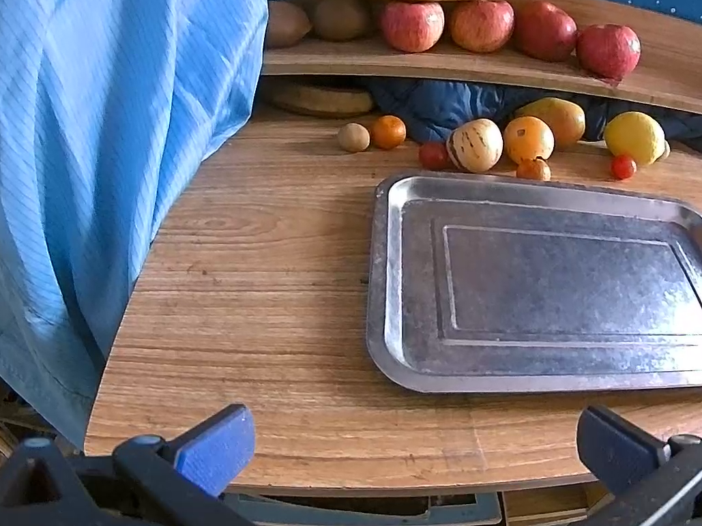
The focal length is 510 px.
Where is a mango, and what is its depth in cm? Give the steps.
Pixel: (557, 118)
Endpoints: (533, 101), (582, 136)
Size in pixels = sqrt((582 - 533)^2 + (136 - 101)^2) = 60 px
Real size: about 5.8 cm
Distance = focal length * real size / size in pixels = 510 * 5.8 / 60 = 49.3 cm
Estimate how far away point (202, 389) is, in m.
0.28
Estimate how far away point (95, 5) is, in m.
0.25
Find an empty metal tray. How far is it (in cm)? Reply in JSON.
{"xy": [391, 292], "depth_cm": 34.4}
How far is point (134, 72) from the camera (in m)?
0.30
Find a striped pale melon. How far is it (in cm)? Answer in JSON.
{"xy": [475, 145], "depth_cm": 41.3}
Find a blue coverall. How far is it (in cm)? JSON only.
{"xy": [50, 87], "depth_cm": 24.0}
